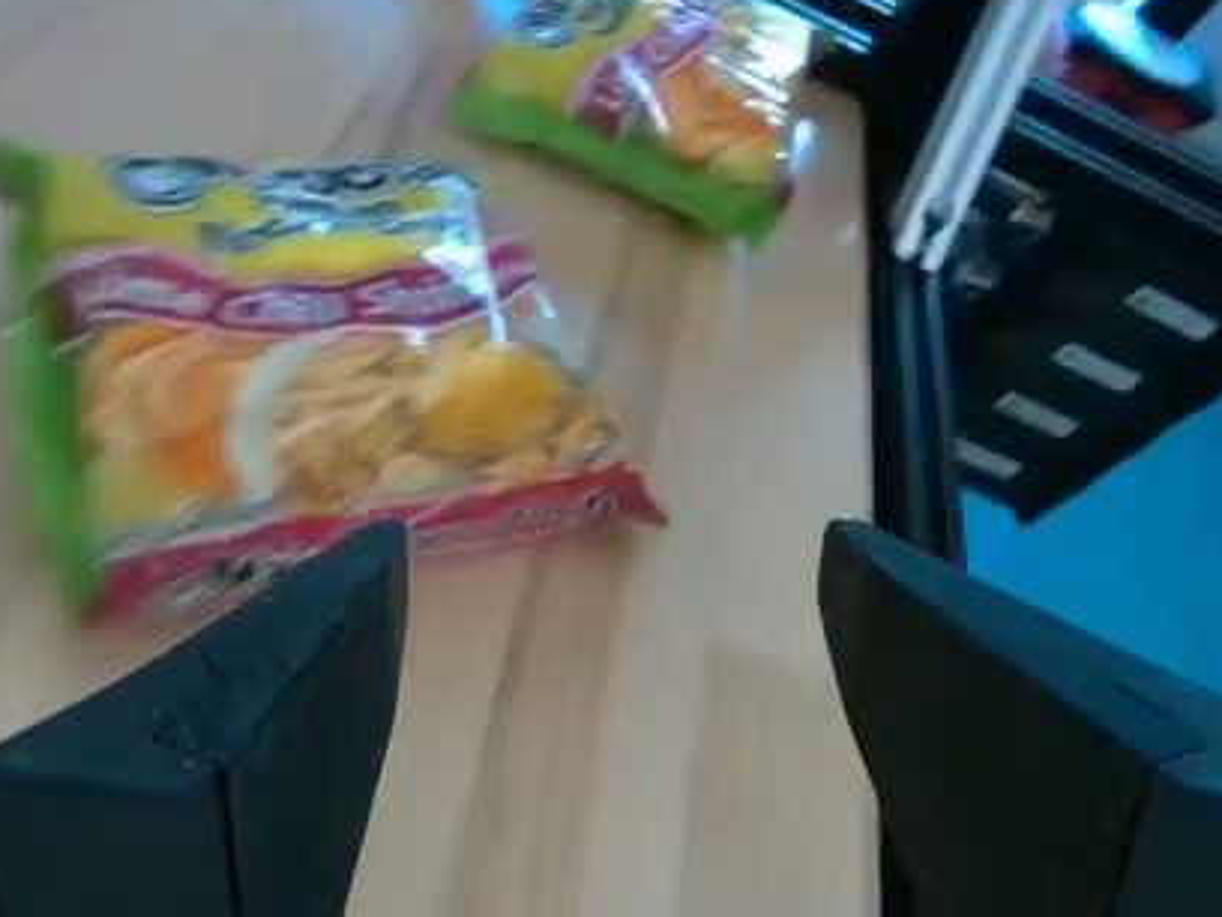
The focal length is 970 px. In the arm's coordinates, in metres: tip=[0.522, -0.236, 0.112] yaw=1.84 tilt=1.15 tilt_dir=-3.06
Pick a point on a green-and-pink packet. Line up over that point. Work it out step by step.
Green-and-pink packet: at (298, 379)
Spot straight below the gripper: (352, 855)
Error right in the picture ≈ -0.032 m
Error up in the picture ≈ 0.075 m
Picture right, in the arm's axes = (cos(yaw), sin(yaw)) = (cos(1.84), sin(1.84)) = (-0.266, 0.964)
Picture up, in the arm's axes = (-sin(yaw), cos(yaw)) = (-0.964, -0.266)
Move = error right × picture right + error up × picture up = -0.032 × (-0.266, 0.964) + 0.075 × (-0.964, -0.266) = (-0.064, -0.051) m
New position = tip + move = (0.522, -0.236) + (-0.064, -0.051) = (0.458, -0.287) m
Distance to move = √((-0.064)² + (-0.051)²) = 0.082 m
Lined up to begin with (within 0.02 m)? 0.082 ≥ 0.02, so no
